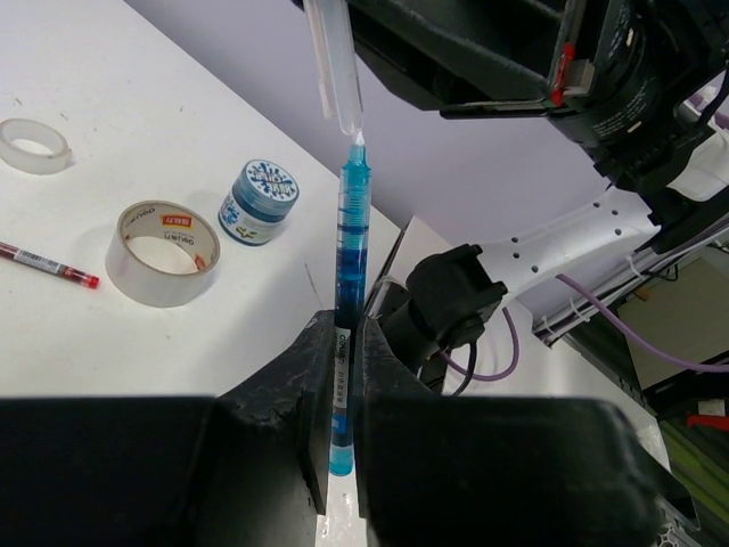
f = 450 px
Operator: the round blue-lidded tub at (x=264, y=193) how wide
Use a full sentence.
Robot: The real-world width of the round blue-lidded tub at (x=264, y=193) is close to 2.3 inches.
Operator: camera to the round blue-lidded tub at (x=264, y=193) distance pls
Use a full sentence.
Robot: The distance between the camera and the round blue-lidded tub at (x=264, y=193) comes out to 17.6 inches.
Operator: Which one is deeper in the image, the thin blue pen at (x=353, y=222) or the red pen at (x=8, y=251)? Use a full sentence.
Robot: Between the red pen at (x=8, y=251) and the thin blue pen at (x=353, y=222), the more distant from the lens is the red pen.
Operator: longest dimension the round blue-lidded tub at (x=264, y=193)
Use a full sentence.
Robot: Taking its longest dimension, the round blue-lidded tub at (x=264, y=193) measures about 3.6 inches.
